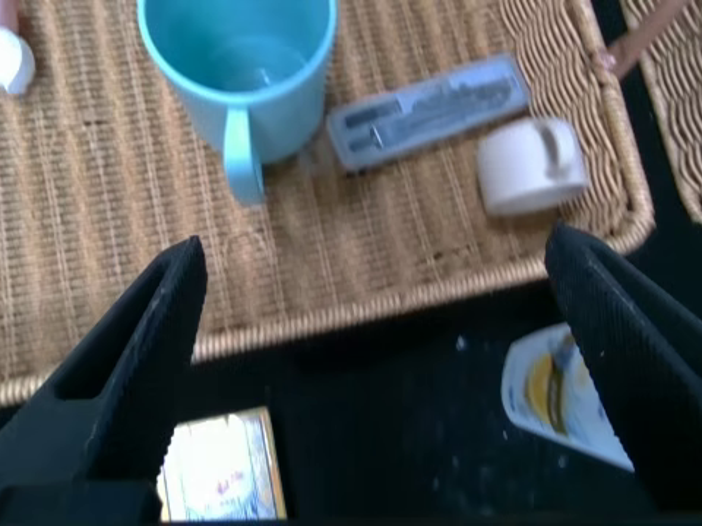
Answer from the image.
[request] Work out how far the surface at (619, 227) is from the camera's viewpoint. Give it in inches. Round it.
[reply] 10
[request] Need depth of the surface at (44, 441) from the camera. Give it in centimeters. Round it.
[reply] 7
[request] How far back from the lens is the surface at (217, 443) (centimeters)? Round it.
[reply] 24
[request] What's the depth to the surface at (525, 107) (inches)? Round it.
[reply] 12
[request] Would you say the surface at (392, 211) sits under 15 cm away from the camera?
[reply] Nope
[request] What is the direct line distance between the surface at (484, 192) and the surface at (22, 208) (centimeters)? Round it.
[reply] 26
